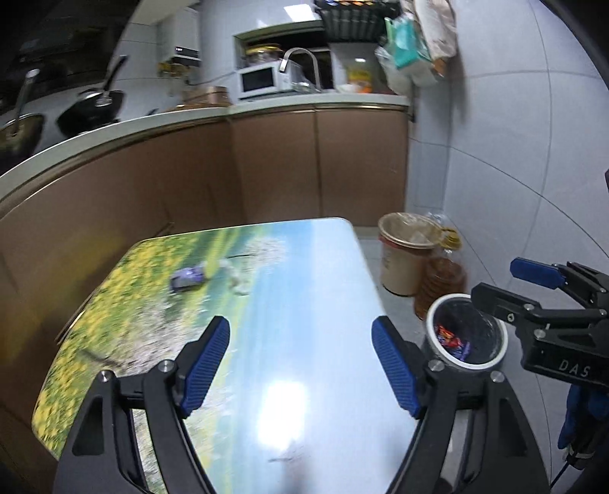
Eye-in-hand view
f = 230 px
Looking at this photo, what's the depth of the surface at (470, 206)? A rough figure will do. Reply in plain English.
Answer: The surface at (470, 206) lies at roughly 66cm from the camera.
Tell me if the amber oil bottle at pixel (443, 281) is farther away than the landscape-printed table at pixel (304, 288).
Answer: yes
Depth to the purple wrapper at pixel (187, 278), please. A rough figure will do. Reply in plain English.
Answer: The z-distance from the camera to the purple wrapper at pixel (187, 278) is 36cm.
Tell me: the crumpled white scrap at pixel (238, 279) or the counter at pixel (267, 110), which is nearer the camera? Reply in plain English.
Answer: From the camera's viewpoint, the closer of the crumpled white scrap at pixel (238, 279) and the counter at pixel (267, 110) is the crumpled white scrap.
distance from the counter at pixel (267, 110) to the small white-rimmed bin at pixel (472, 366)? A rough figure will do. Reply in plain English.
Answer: Going straight from the counter at pixel (267, 110) to the small white-rimmed bin at pixel (472, 366) covers 127cm.
